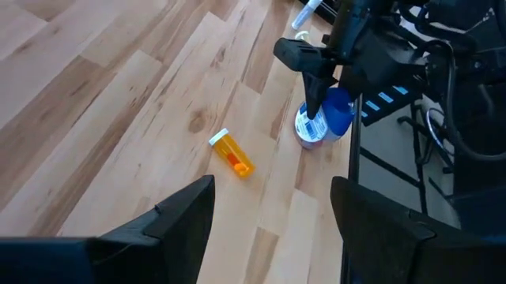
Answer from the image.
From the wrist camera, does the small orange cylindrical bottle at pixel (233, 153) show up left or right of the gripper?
Left.
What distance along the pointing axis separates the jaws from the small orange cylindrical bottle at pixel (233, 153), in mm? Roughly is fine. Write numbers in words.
One hundred ninety-nine millimetres.
